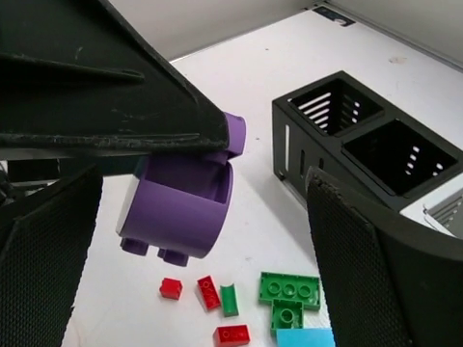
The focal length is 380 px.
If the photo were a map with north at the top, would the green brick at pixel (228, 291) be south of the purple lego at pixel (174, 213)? yes
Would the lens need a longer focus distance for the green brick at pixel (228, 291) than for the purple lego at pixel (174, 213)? yes
